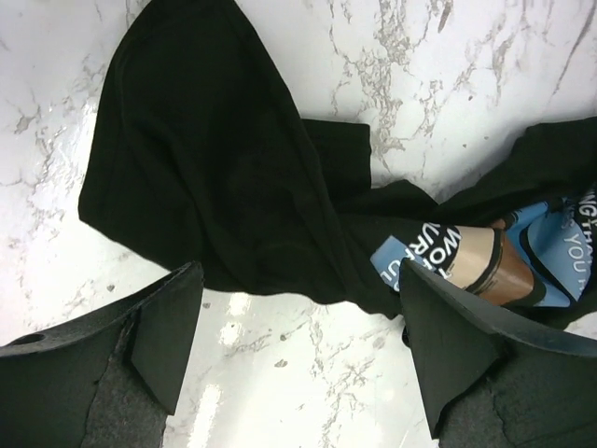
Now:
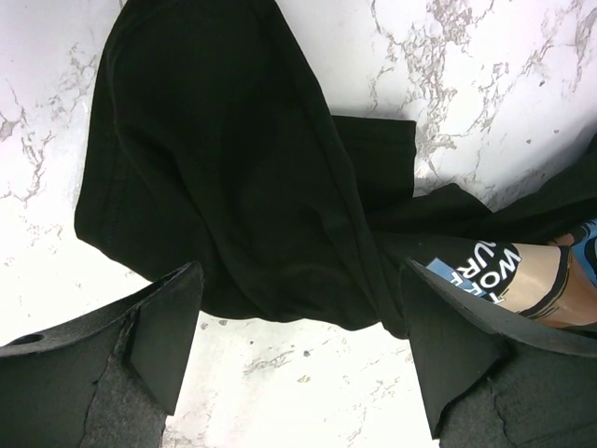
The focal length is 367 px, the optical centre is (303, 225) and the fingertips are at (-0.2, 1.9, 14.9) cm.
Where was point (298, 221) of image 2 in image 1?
[275, 203]
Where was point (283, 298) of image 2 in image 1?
[261, 272]
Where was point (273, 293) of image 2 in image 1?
[253, 267]
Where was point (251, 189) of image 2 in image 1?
[234, 176]
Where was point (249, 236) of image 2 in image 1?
[232, 216]
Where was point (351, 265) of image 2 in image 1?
[321, 243]
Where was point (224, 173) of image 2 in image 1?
[211, 162]
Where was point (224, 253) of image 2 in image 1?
[211, 231]
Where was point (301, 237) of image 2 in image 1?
[277, 217]
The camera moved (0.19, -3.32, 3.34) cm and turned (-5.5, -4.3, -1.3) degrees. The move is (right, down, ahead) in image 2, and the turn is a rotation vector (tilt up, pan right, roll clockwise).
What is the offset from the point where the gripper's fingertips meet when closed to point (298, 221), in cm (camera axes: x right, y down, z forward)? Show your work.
Same point in image 1: (275, 203)
Lens distortion: small
Without the rotation = (275, 203) rotated by (5.5, 4.3, 1.3) degrees = (303, 167)
Parallax in y = 167 − 221 = -54 px
Pixels from centre = 167 − 225 = -58 px
Depth = (focal length × move down − pixels from centre × move ahead) ÷ parallax = (367 × (-3.32) − (-58) × 3.34) ÷ (-54) = (-1218.44 − (-193.72)) ÷ (-54) = -1024.72 ÷ (-54) = 19.0 cm
Right of the camera = (x − centre x) × depth ÷ focal length = (298 − 303) × 19.0 ÷ 367 = -0.3 cm
Down from the camera = (y − centre y) × depth ÷ focal length = (221 − 225) × 19.0 ÷ 367 = -0.2 cm
Offset = (right, down, depth) − fingertips = (-0.3, -0.2, 19.0) − (-0.2, 1.9, 14.9) = (-0.1, -2.1, 4.1) cm
Would the fingertips close on that exact spot? no
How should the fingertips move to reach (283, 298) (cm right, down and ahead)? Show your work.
Same point in image 1: (261, 272)
Lens distortion: small
Without the rotation = (261, 272) rotated by (5.5, 4.3, 1.3) degrees = (288, 236)
Parallax in y = 236 − 298 = -62 px
Pixels from centre = 236 − 225 = 11 px
Depth = (focal length × move down − pixels from centre × move ahead) ÷ parallax = (367 × (-3.32) − 11 × 3.34) ÷ (-62) = (-1218.44 − 36.74) ÷ (-62) = -1255.18 ÷ (-62) = 20.2 cm
Right of the camera = (x − centre x) × depth ÷ focal length = (283 − 303) × 20.2 ÷ 367 = -1.1 cm
Down from the camera = (y − centre y) × depth ÷ focal length = (298 − 225) × 20.2 ÷ 367 = 4.0 cm
Offset = (right, down, depth) − fingertips = (-1.1, 4.0, 20.2) − (-0.2, 1.9, 14.9) = (-0.9, 2.1, 5.3) cm
Would the fingertips close on that exact spot? no
